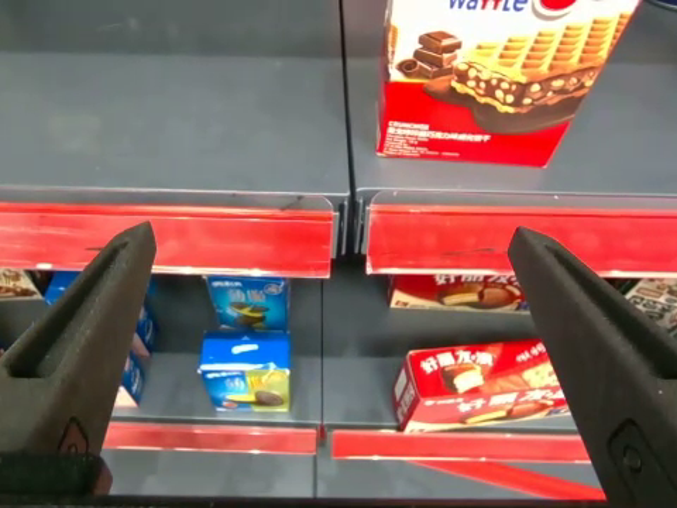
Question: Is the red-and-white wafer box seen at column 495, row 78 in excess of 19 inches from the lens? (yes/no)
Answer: No

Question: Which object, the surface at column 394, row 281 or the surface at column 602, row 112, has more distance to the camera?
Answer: surface at column 394, row 281

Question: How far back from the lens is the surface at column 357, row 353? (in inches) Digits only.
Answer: 24.8

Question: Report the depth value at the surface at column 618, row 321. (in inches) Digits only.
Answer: 3.7

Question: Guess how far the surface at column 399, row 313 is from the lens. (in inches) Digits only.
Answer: 26.2

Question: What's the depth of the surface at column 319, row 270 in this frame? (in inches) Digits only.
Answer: 10.2

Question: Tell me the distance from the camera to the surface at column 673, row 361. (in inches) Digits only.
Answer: 3.3

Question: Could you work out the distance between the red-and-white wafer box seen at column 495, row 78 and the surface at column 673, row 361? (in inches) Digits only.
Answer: 6.9

